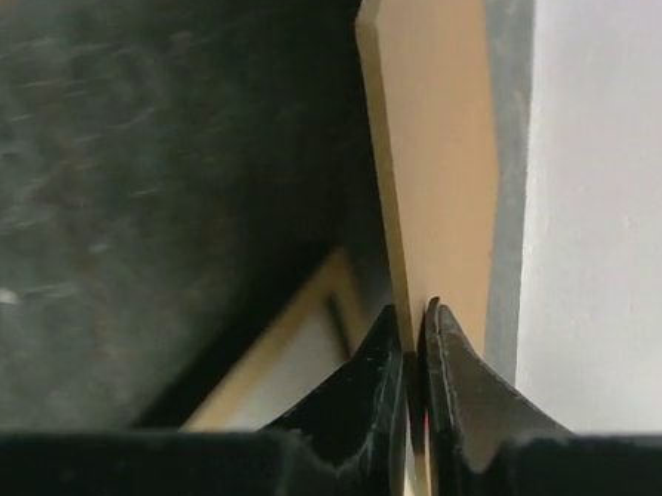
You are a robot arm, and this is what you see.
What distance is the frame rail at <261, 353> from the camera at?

26.3 centimetres

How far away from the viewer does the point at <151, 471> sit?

3.4 centimetres

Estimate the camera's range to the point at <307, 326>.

30.2 centimetres

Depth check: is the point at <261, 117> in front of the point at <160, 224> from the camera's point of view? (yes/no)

no

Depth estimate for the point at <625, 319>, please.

63.5 centimetres

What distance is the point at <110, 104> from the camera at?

22.0 centimetres

